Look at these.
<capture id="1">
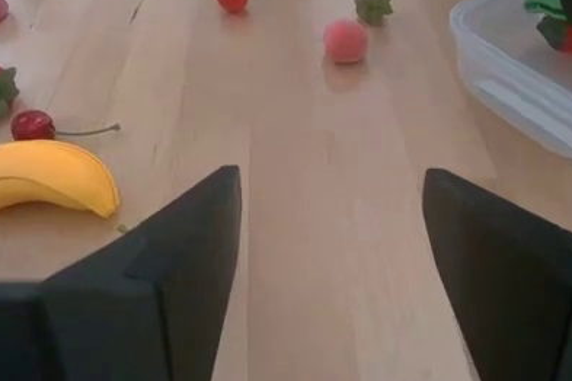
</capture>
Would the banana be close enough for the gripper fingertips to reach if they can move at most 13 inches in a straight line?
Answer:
Yes.
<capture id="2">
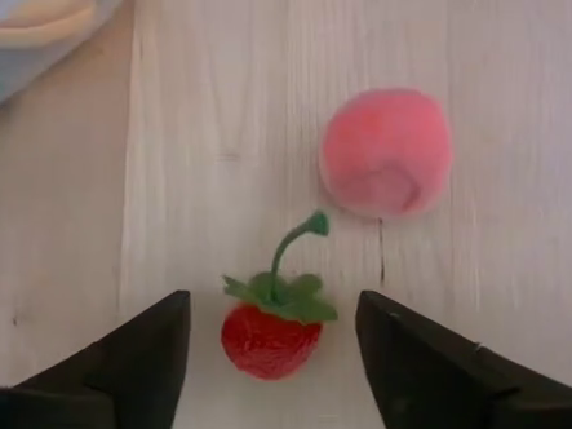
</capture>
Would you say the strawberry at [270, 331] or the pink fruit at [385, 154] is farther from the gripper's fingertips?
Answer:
The pink fruit.
